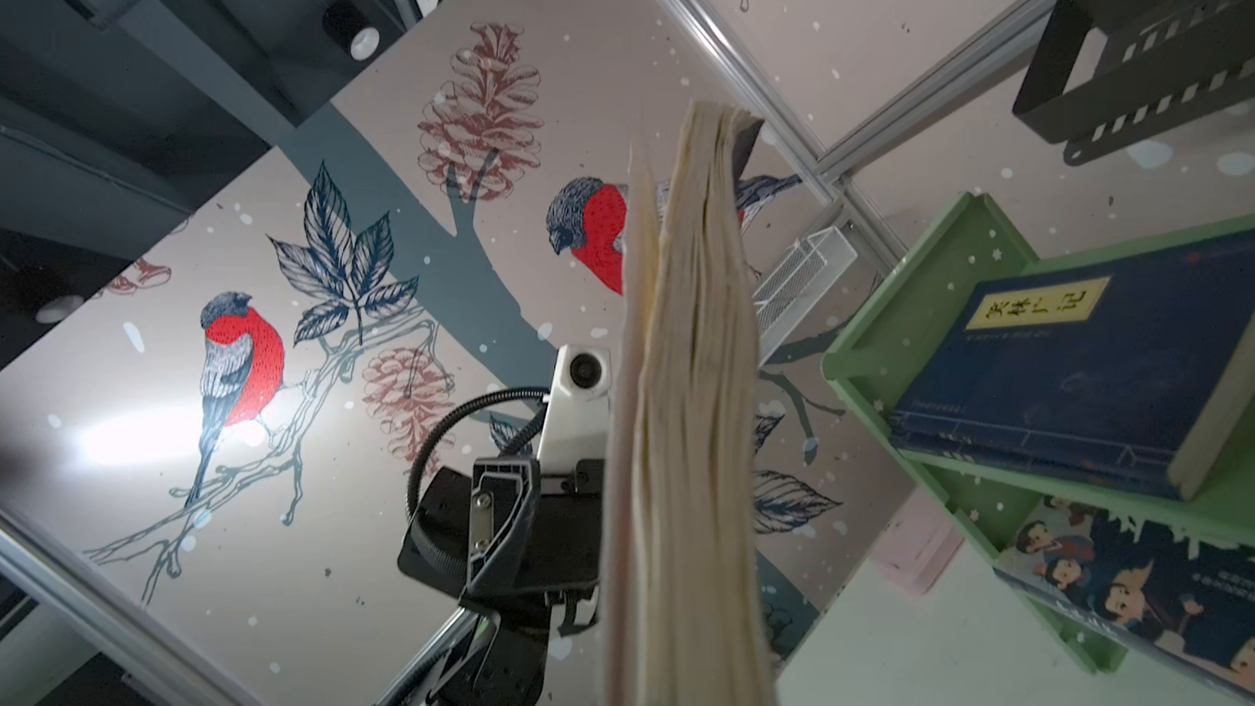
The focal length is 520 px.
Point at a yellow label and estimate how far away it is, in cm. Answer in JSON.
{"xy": [1057, 302], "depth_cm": 32.5}
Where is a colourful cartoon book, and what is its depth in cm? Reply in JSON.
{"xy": [1185, 604], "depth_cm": 30.0}
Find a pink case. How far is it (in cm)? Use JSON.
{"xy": [918, 543], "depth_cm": 65.8}
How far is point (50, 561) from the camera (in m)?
0.58
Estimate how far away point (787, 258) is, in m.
0.77
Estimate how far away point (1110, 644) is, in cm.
44.5
